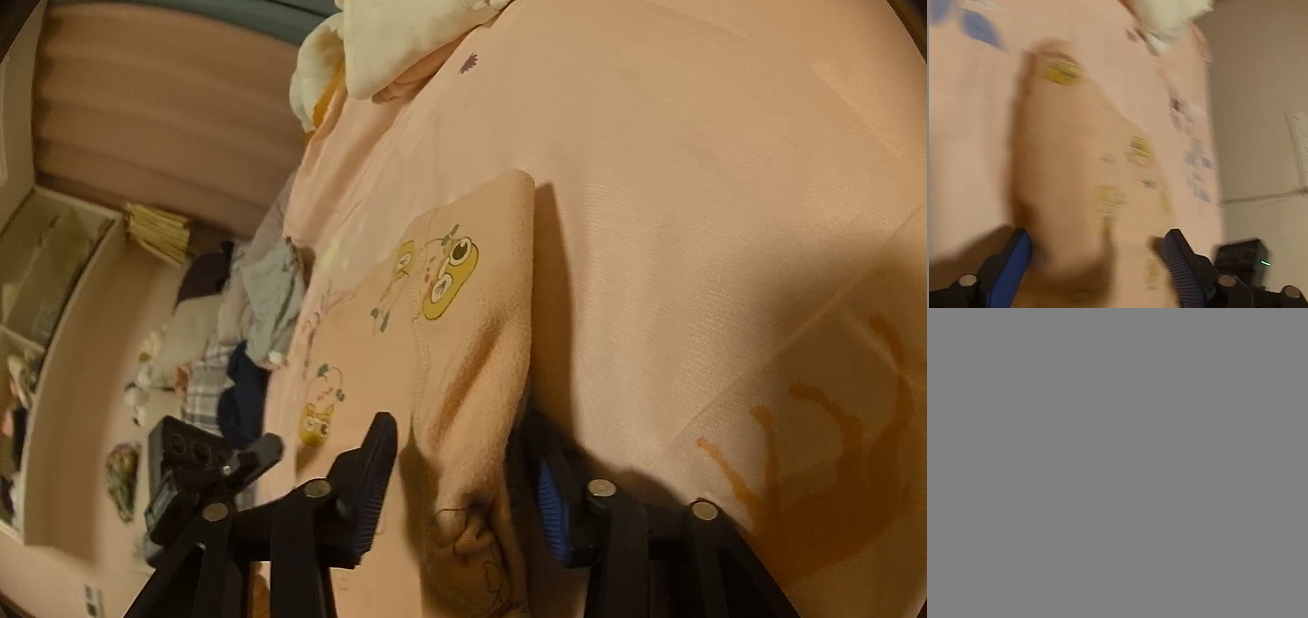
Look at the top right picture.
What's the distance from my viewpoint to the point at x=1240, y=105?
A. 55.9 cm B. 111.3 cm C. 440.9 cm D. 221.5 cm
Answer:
B
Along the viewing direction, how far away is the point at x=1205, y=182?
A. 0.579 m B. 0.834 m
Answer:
A
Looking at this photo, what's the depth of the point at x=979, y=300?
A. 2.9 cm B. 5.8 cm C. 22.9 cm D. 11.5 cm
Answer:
B
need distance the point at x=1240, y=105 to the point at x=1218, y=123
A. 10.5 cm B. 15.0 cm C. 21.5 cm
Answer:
B
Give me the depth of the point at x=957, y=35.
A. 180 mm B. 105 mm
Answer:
B
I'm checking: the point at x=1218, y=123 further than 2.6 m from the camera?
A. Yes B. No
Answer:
B
